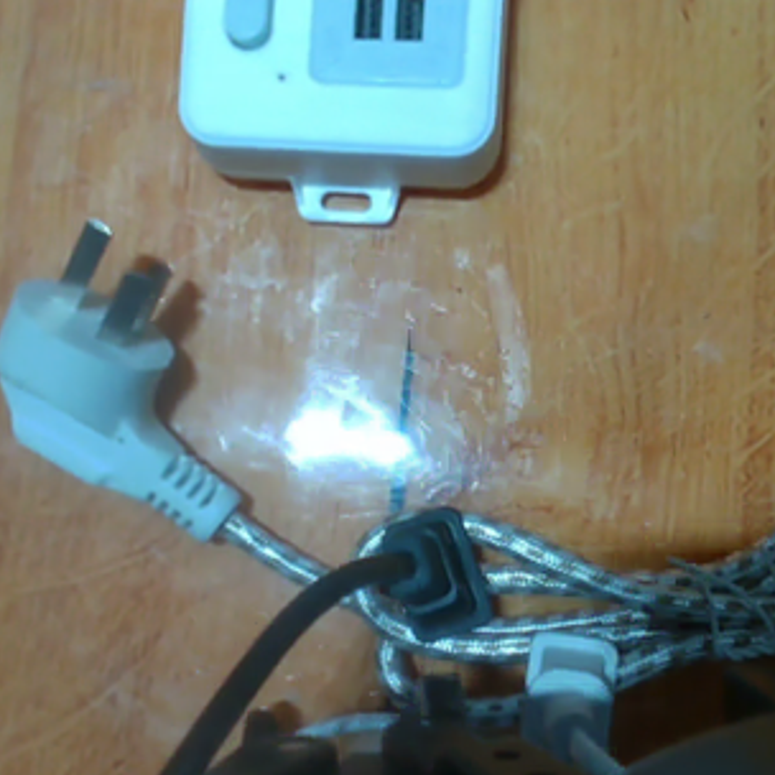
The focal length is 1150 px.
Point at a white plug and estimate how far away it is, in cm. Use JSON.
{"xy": [82, 350], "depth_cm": 24.8}
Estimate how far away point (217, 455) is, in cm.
27.9
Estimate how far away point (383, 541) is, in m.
0.247
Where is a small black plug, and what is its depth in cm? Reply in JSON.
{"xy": [444, 597], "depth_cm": 23.1}
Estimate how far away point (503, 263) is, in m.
0.277
